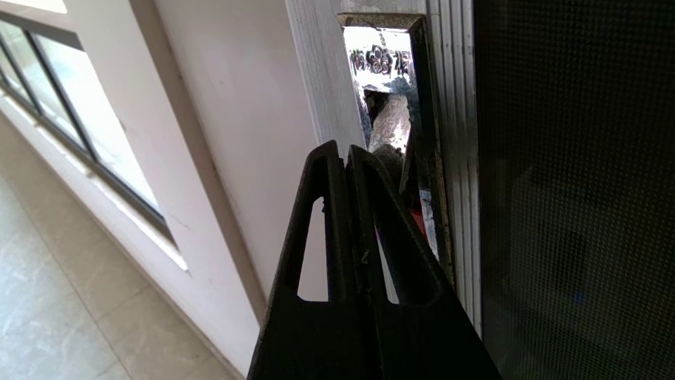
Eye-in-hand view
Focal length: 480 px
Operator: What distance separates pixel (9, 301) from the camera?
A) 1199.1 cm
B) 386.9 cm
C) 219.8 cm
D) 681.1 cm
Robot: C)
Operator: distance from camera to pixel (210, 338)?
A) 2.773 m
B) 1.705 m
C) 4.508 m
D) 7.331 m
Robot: B)
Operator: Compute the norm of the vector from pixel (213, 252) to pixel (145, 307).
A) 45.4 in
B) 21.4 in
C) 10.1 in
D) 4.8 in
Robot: A)
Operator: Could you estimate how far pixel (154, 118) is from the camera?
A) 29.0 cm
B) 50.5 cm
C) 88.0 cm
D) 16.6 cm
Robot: C)
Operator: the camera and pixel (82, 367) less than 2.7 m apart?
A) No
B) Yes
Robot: B)
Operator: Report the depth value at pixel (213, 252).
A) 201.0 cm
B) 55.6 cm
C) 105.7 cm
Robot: C)
